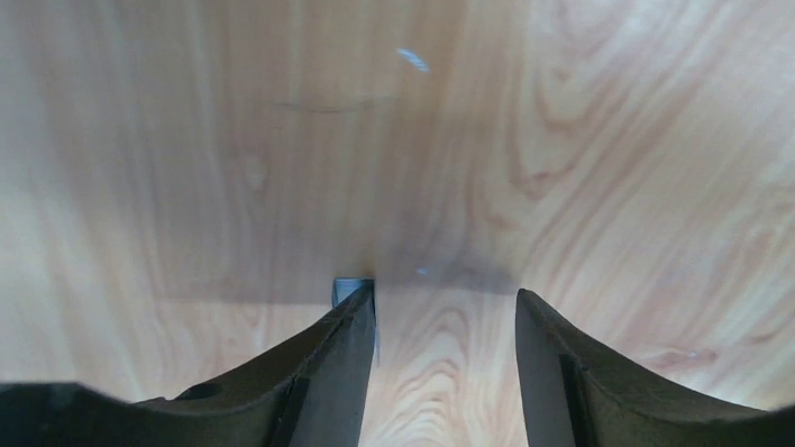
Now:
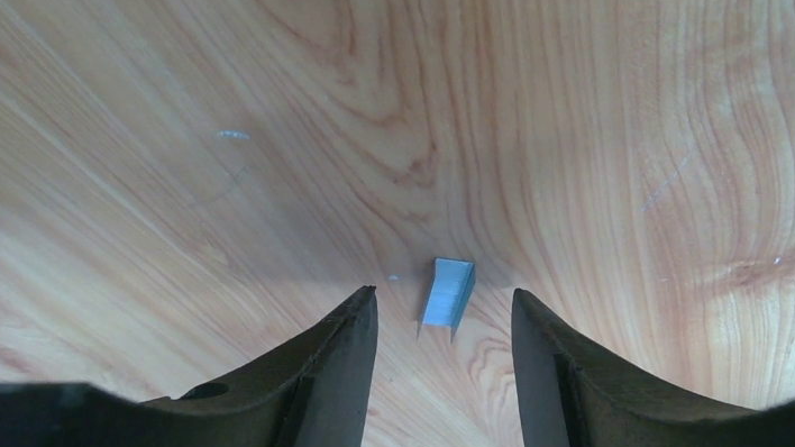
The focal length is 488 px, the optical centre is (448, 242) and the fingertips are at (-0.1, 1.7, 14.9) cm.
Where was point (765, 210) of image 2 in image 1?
[714, 315]
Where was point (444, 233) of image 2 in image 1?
[505, 246]
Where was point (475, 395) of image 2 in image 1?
[381, 417]
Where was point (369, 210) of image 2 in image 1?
[464, 197]
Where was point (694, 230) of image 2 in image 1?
[668, 314]
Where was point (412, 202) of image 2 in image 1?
[507, 206]
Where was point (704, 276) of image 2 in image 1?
[644, 353]
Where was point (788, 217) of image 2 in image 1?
[721, 324]
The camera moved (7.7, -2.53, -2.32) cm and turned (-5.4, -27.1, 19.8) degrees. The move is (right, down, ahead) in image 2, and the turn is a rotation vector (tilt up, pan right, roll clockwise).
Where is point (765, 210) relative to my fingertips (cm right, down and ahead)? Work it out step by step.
Same point in image 1: (714, 315)
Lens distortion: small
With the camera's turn undone = (714, 315) rotated by (5.4, 27.1, -19.8) degrees = (1165, 94)
Shift in x = 1165 - 765 = 400 px
Pixels from centre = 1165 - 448 = 717 px
Depth = (focal length * move right - pixels from centre * move ahead) / shift = (488 * 7.7 - 717 * (-2.32)) / 400 = (3757.6 - (-1663.44)) / 400 = 5421.04 / 400 = 13.6 cm
Right of the camera = (x - centre x) * depth / focal length = (765 - 448) * 13.6 / 488 = 8.8 cm
Down from the camera = (y - centre y) * depth / focal length = (210 - 242) * 13.6 / 488 = -0.9 cm
Offset = (right, down, depth) - fingertips = (8.8, -0.9, 13.6) - (-0.1, 1.7, 14.9) = (8.9, -2.6, -1.3) cm
If I closed now, would that point be between the fingertips? no
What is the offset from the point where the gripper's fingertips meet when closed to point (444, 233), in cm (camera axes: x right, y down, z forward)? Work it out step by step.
Same point in image 1: (505, 246)
Lens distortion: small
With the camera's turn undone = (505, 246) rotated by (5.4, 27.1, -19.8) degrees = (758, 127)
Shift in x = 758 - 444 = 314 px
Pixels from centre = 758 - 448 = 310 px
Depth = (focal length * move right - pixels from centre * move ahead) / shift = (488 * 7.7 - 310 * (-2.32)) / 314 = (3757.6 - (-719.2)) / 314 = 4476.8 / 314 = 14.3 cm
Right of the camera = (x - centre x) * depth / focal length = (444 - 448) * 14.3 / 488 = -0.1 cm
Down from the camera = (y - centre y) * depth / focal length = (233 - 242) * 14.3 / 488 = -0.3 cm
Offset = (right, down, depth) - fingertips = (-0.1, -0.3, 14.3) - (-0.1, 1.7, 14.9) = (0.0, -2.0, -0.6) cm
If I closed now, would that point be between the fingertips? maybe
